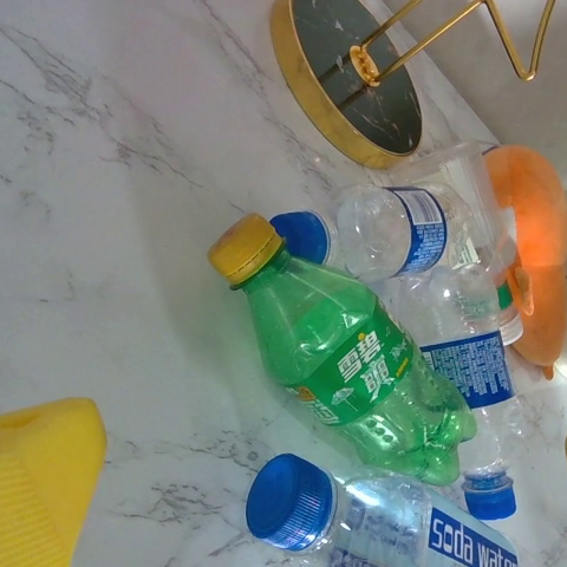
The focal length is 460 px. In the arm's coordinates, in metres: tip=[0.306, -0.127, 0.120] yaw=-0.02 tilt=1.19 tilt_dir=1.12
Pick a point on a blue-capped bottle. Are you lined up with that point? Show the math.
Blue-capped bottle: at (367, 519)
Going straight down, the gripper lands at: (110, 461)
Offset right in the image ≈ 0.092 m
Offset up in the image ≈ -0.016 m
Image right, in the arm's axes = (cos(yaw), sin(yaw)) = (cos(-0.02), sin(-0.02)) = (1.000, -0.020)
Image up, in the arm's axes = (-sin(yaw), cos(yaw)) = (0.020, 1.000)
Move = offset right × image right + offset up × image up = 0.092 × (1.000, -0.020) + (-0.016) × (0.020, 1.000) = (0.092, -0.018) m
New position = tip + move = (0.306, -0.127) + (0.092, -0.018) = (0.398, -0.145) m
Length of the move = √(0.092² + (-0.018)²) = 0.094 m
Lined up (within 0.02 m)? 0.094 ≥ 0.02, so no
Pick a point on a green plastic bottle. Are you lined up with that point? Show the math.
Green plastic bottle: at (333, 347)
Going straight down, the gripper lands at: (110, 461)
Offset right in the image ≈ 0.061 m
Offset up in the image ≈ 0.047 m
Image right, in the arm's axes = (cos(yaw), sin(yaw)) = (cos(-0.02), sin(-0.02)) = (1.000, -0.020)
Image up, in the arm's axes = (-sin(yaw), cos(yaw)) = (0.020, 1.000)
Move = offset right × image right + offset up × image up = 0.061 × (1.000, -0.020) + 0.047 × (0.020, 1.000) = (0.062, 0.046) m
New position = tip + move = (0.306, -0.127) + (0.062, 0.046) = (0.368, -0.081) m
Length of the move = √(0.062² + 0.046²) = 0.077 m
Lined up (within 0.02 m)? 0.077 ≥ 0.02, so no
